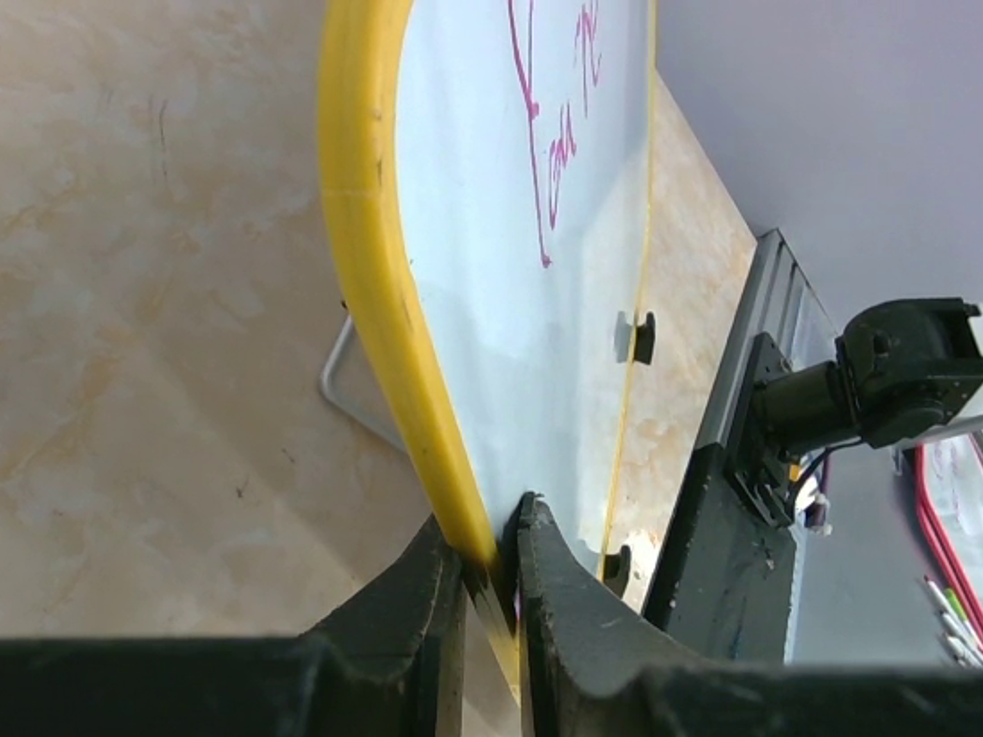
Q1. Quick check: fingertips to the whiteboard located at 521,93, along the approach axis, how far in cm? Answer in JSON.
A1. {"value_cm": 3.6}

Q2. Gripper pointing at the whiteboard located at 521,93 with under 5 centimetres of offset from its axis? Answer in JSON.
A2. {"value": false}

